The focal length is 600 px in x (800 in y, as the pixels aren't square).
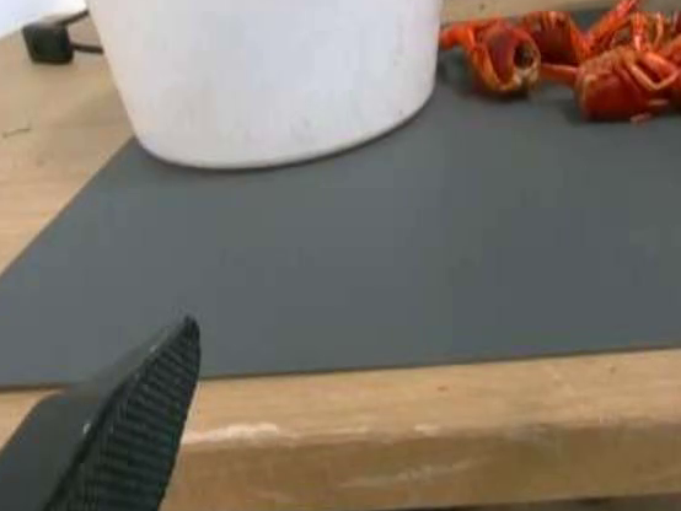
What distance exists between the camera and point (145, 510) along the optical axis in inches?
3.86

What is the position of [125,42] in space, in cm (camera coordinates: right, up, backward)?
(-10.3, 7.8, -30.0)

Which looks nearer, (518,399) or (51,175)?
(518,399)

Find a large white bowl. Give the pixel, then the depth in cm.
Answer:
[271, 22], 27.4 cm

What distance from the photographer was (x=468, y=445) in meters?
0.159

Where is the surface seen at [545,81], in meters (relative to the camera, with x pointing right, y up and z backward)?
(0.127, 0.081, -0.361)

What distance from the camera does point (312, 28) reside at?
0.916 feet

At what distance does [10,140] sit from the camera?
1.391ft

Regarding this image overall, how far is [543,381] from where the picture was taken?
167mm

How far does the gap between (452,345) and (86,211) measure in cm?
20.1

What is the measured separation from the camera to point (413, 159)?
30.0 centimetres

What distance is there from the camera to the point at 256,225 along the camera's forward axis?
266mm

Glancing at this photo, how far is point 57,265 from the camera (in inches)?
10.35

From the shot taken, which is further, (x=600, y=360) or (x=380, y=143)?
(x=380, y=143)

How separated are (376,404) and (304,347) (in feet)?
0.110

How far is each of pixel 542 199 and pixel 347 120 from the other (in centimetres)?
10.7

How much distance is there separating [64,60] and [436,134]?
0.416 meters

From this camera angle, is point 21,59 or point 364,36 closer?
point 364,36
